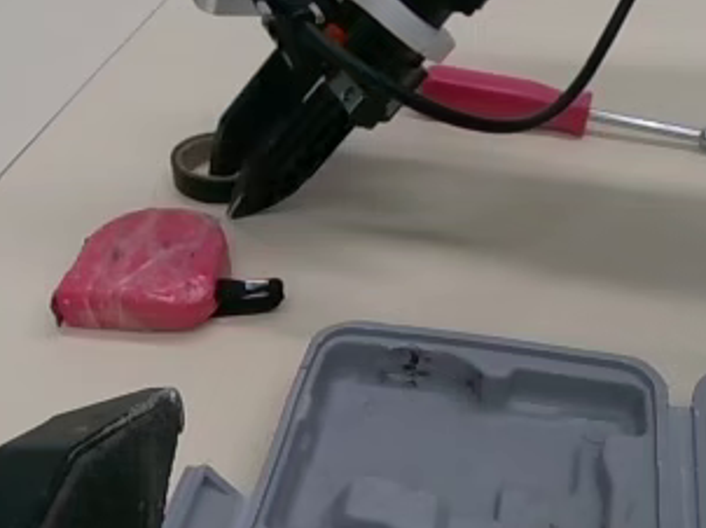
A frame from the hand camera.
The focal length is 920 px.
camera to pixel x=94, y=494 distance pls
around 3.0 in
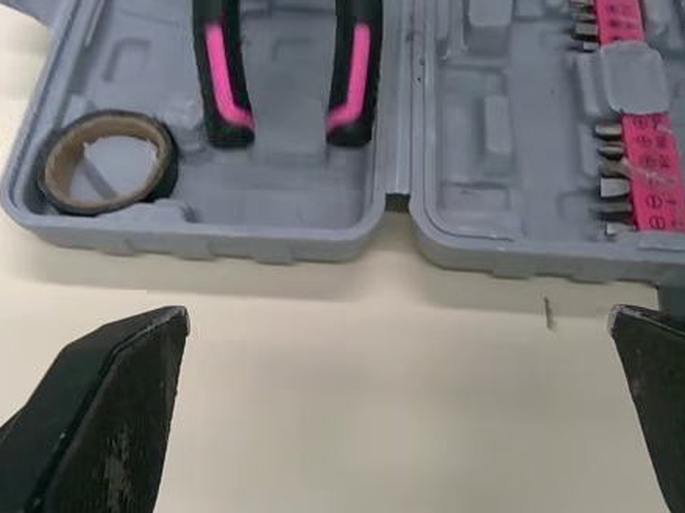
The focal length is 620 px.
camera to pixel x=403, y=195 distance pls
around 7.5 in
